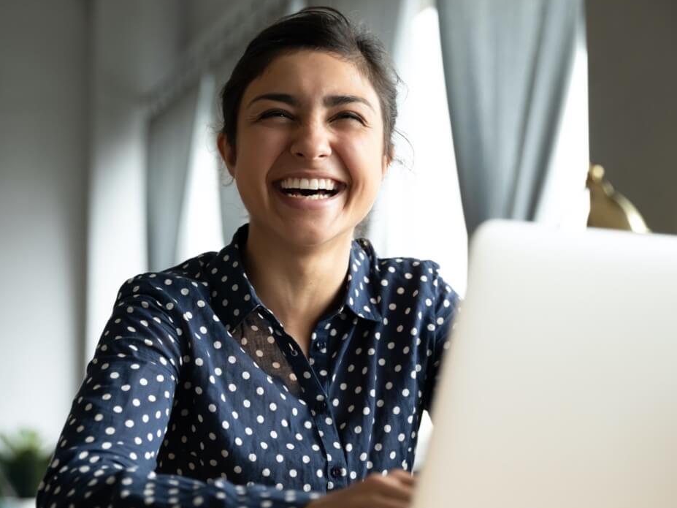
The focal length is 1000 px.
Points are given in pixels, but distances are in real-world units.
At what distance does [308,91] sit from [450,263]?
2279mm

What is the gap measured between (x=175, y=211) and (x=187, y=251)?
0.83 ft

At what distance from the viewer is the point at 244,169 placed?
1329 millimetres

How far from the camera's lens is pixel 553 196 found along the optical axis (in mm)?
2722

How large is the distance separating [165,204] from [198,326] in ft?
16.1

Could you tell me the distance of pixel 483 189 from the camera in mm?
2871

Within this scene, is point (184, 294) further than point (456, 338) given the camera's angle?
Yes

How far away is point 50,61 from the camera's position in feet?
22.3

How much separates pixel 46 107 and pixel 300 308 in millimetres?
5897

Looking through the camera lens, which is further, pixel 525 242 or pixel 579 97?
pixel 579 97

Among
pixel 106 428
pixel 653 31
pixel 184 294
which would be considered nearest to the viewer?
pixel 106 428

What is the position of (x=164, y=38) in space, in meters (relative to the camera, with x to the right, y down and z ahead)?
(-1.15, -1.43, 6.58)

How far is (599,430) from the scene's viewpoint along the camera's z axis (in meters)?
0.56

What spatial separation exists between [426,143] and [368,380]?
7.50 feet

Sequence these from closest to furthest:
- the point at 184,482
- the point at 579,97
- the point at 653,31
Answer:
the point at 184,482, the point at 653,31, the point at 579,97

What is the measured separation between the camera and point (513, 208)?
2764mm

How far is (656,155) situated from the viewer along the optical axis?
2.04m

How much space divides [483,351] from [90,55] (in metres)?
6.77

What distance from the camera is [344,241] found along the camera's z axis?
4.42 ft

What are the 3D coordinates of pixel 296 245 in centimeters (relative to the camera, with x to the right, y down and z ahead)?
(-5, -1, 130)

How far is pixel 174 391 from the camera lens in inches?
47.5

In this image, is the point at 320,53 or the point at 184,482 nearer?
the point at 184,482

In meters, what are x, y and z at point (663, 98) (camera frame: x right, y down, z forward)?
(0.65, -0.31, 2.04)
